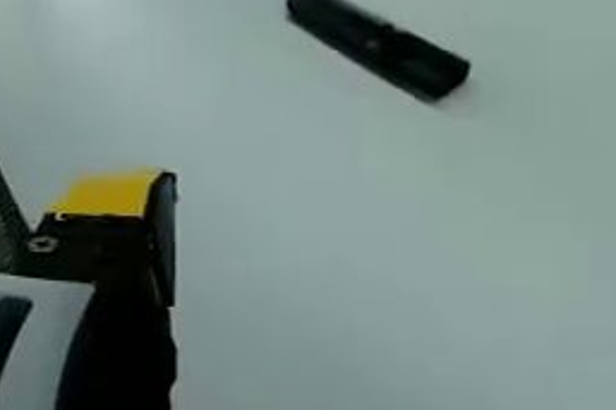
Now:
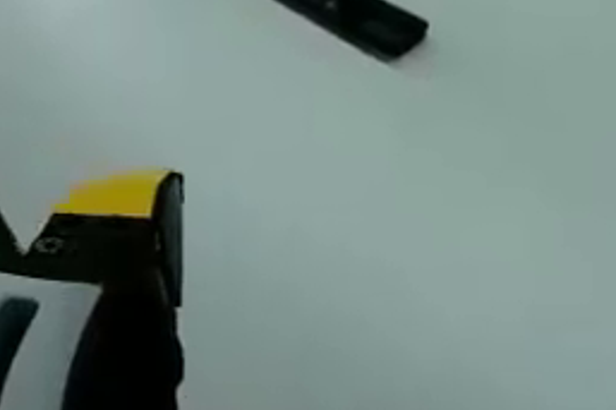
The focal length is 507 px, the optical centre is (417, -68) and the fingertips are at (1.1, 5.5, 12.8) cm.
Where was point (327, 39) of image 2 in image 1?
[366, 78]
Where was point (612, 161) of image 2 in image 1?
out of view
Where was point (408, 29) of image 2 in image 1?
[449, 69]
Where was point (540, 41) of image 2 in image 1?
[579, 78]
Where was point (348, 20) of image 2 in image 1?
[389, 59]
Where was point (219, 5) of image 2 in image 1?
[257, 41]
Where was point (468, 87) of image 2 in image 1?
[507, 125]
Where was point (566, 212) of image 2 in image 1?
[599, 244]
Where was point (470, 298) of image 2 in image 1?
[501, 330]
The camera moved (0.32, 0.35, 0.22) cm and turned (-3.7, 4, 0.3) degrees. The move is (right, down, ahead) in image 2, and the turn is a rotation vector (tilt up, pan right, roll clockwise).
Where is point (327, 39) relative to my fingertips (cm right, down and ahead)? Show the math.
Same point in image 1: (366, 78)
Lens distortion: small
Corrected for the turn = (366, 78) rotated by (3.7, -4, -0.3) degrees = (332, 45)
Disparity in y = 45 - 39 = 6 px, too small to triangulate
Depth ≈ 30.9 cm
Right of the camera ≈ -5.6 cm
Down from the camera ≈ 6.7 cm
Offset = (right, down, depth) - fingertips = (-5.6, 6.7, 30.9) - (1.1, 5.5, 12.8) = (-6.7, 1.2, 18.1) cm
Between the fingers? no
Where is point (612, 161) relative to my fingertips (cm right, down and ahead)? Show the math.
Same point in image 1: out of view, so can't triangulate
Depth ≈ 22.8 cm
Right of the camera ≈ 10.0 cm
Down from the camera ≈ 11.8 cm
Offset = (right, down, depth) - fingertips = (10.0, 11.8, 22.8) - (1.1, 5.5, 12.8) = (8.9, 6.3, 10.0) cm
Between the fingers? no
